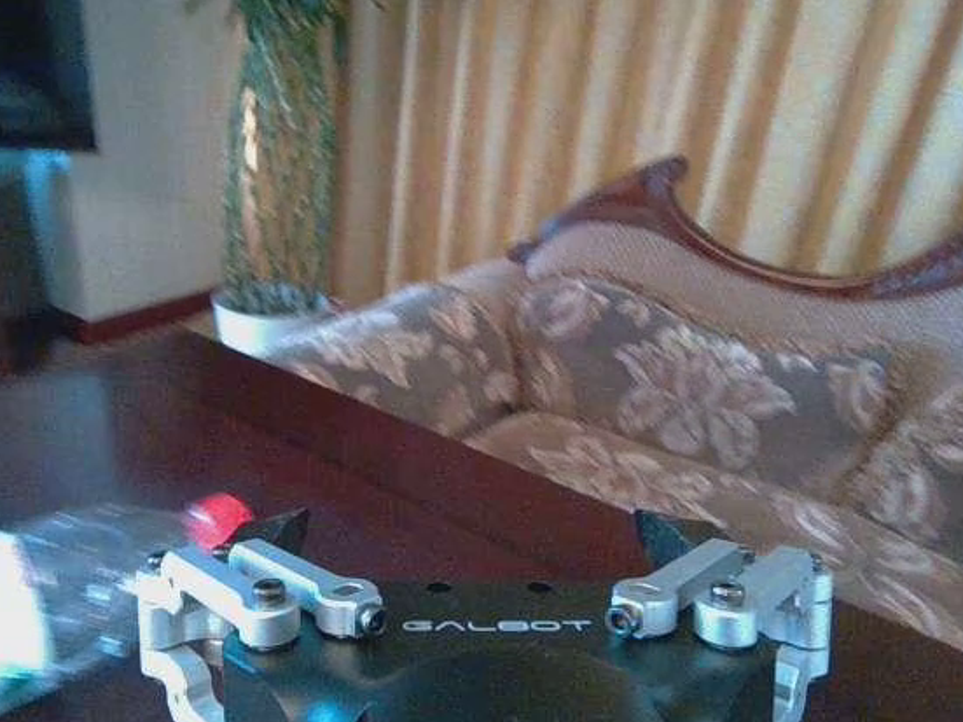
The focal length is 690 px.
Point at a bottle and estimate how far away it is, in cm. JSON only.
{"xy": [30, 612], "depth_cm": 24.1}
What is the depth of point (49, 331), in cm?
239.2
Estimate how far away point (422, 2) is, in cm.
218.0
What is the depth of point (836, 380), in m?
1.19
